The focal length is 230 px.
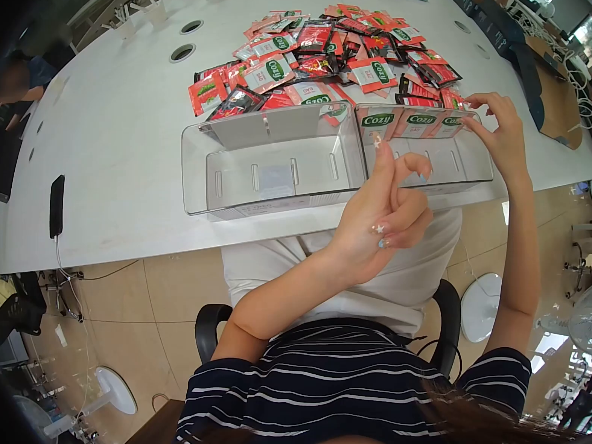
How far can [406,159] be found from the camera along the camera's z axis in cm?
16.9

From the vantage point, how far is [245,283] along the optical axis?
18.49 inches

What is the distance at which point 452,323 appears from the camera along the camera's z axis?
0.406 meters

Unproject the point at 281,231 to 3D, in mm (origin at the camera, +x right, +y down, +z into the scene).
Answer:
(-19, 12, 301)

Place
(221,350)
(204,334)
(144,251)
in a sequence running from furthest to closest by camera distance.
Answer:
1. (204,334)
2. (144,251)
3. (221,350)

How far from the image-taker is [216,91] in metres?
0.329

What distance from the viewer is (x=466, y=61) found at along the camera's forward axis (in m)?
0.367

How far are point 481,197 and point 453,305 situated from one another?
0.271 metres

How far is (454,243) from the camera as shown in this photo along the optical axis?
0.424 m

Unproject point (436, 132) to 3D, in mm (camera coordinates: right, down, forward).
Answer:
(215, -141, 290)

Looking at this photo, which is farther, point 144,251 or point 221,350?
point 144,251

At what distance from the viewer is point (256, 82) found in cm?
32.2

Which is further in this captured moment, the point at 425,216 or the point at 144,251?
the point at 144,251

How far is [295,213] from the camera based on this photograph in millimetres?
300

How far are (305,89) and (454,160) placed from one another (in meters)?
0.269

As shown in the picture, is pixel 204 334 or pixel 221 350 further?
pixel 204 334

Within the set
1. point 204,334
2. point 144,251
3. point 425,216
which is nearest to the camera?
point 425,216

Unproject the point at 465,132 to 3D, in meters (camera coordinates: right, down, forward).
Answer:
(0.303, -0.164, 0.313)

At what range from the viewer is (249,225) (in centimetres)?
30.0

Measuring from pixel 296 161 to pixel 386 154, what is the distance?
170 mm

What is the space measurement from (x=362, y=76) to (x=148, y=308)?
4.546ft

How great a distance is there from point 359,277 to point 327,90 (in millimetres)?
289

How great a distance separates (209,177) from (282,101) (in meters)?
0.159
